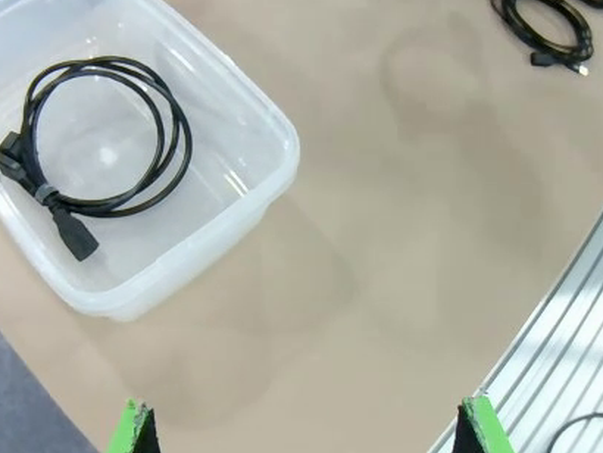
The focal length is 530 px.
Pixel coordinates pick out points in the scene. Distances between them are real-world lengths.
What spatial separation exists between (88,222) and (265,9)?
0.33m

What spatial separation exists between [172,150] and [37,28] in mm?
201

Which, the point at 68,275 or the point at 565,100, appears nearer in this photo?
the point at 68,275

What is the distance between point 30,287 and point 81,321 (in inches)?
2.35

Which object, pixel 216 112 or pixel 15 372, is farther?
pixel 15 372

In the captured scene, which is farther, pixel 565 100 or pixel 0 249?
pixel 565 100

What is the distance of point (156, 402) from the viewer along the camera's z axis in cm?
40.5

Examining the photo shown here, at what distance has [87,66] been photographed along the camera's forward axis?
47.8cm

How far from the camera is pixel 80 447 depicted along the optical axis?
1158mm

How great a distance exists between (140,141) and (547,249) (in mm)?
432

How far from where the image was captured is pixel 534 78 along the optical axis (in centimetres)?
63.9

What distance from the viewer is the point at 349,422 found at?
422 mm

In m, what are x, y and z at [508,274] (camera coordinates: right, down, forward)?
(0.207, 0.045, 0.506)

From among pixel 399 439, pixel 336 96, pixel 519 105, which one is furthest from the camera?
pixel 519 105

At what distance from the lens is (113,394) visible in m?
0.40

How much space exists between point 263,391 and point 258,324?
58 millimetres

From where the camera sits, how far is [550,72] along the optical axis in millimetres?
651

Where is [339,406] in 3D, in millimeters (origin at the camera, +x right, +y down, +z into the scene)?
(31, 149, 427)

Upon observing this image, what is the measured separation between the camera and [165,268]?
0.34 meters

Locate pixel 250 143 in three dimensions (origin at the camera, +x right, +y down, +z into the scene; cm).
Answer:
(-4.2, -7.0, 44.2)

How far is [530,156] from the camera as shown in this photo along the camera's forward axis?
1.896 ft

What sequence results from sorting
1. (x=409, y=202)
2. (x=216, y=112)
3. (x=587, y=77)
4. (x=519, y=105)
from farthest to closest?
(x=587, y=77) → (x=519, y=105) → (x=409, y=202) → (x=216, y=112)

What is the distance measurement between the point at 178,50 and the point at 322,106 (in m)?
0.17
